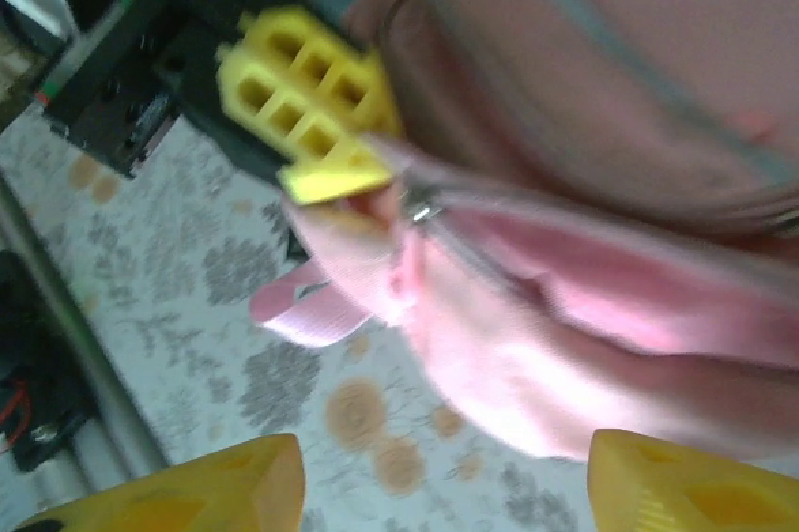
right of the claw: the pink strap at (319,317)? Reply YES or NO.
NO.
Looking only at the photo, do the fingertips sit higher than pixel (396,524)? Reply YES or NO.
YES.
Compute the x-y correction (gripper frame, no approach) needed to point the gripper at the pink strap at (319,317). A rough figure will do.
Left by 0.05 metres; down by 0.04 metres.
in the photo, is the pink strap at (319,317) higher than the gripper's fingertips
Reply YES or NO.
YES.
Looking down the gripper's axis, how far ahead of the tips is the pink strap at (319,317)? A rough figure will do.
0.11 metres.
